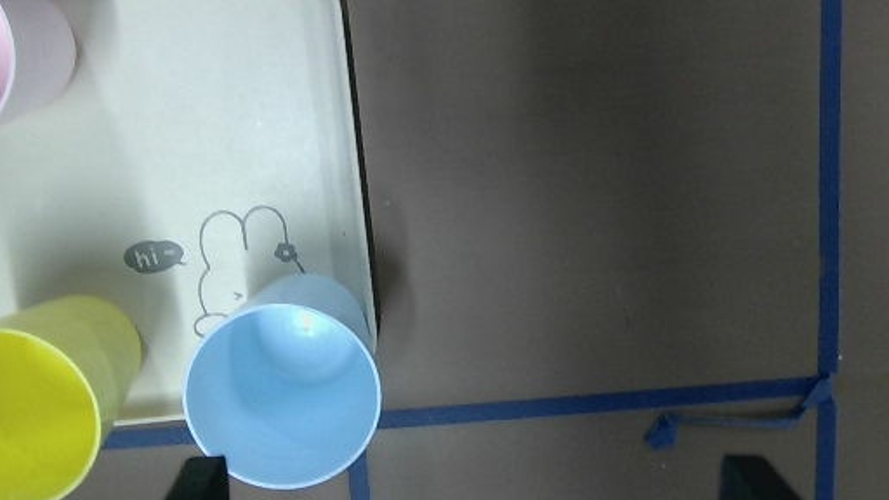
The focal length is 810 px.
1. If one person said the light-blue cup @ 282,384 is left of the yellow cup @ 11,405 and another said the yellow cup @ 11,405 is left of the light-blue cup @ 282,384, which claim would be wrong, the first claim or the second claim?
the first claim
2. A stop to keep the light-blue cup @ 282,384 from being dragged toward the gripper should go on which side of the light-blue cup @ 282,384, right or left, in the camera's view?
right
